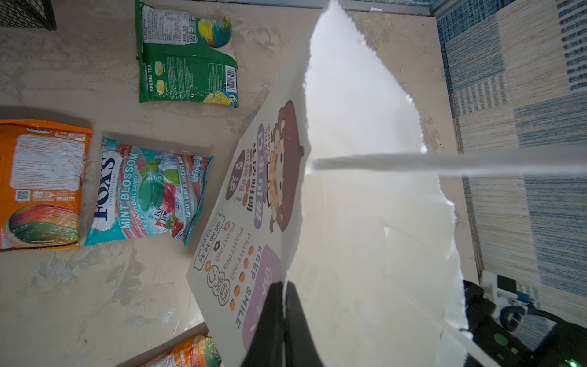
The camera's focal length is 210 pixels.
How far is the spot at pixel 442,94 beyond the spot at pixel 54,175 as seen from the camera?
roughly 289 millimeters
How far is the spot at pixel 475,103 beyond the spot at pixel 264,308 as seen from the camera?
roughly 467 millimeters
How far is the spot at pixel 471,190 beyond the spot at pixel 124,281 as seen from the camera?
roughly 294 millimeters
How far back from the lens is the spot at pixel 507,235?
roughly 538 millimeters
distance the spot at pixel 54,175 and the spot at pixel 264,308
roughly 337 millimeters
